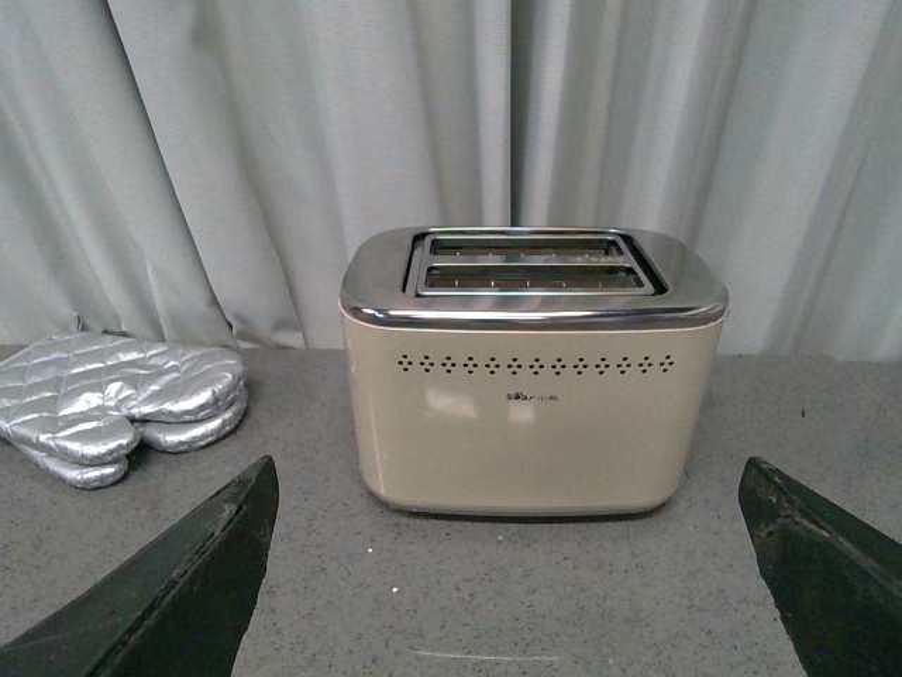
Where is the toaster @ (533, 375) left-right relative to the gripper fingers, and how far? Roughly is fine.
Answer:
right by 4cm
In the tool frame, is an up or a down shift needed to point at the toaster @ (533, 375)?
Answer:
down
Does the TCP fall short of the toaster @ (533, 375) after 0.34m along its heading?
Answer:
no
